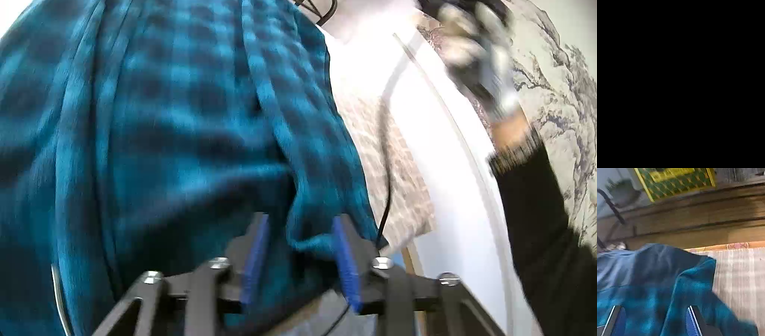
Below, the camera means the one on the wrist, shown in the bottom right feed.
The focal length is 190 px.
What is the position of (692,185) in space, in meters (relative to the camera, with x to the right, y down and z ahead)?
(0.060, -0.311, 0.864)

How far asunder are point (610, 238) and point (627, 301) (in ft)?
2.980

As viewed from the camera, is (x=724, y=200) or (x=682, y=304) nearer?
(x=682, y=304)

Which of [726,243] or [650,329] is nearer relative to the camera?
[650,329]

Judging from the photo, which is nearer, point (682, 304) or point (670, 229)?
point (682, 304)

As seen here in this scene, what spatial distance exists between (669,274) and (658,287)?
0.128ft

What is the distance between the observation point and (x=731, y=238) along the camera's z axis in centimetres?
88.4

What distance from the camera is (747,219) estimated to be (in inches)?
37.00

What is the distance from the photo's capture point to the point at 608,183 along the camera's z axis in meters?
1.052

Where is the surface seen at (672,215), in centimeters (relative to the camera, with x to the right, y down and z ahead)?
(-4.9, -22.6, 117.4)

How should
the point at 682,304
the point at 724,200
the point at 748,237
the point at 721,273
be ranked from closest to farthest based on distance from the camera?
the point at 682,304 → the point at 721,273 → the point at 748,237 → the point at 724,200

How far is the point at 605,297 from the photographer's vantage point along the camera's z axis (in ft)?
1.377

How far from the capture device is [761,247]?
413 mm

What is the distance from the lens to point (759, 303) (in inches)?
12.73

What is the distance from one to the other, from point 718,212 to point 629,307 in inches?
32.50

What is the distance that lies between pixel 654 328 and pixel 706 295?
11.4 cm

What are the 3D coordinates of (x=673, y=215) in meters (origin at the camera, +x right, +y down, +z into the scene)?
(-0.045, -0.223, 1.166)

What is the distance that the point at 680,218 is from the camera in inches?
44.37

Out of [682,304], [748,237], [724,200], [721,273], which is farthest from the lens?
[724,200]

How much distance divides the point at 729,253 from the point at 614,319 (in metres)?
0.372

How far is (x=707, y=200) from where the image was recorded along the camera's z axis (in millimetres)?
1171

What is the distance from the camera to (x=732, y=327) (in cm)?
26.2

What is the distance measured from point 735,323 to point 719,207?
35.58 inches
